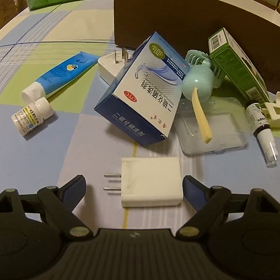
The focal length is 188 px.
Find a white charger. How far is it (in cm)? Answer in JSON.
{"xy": [150, 185], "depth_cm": 14.7}
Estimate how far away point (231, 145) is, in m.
0.20
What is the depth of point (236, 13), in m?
0.19
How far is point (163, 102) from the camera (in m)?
0.17
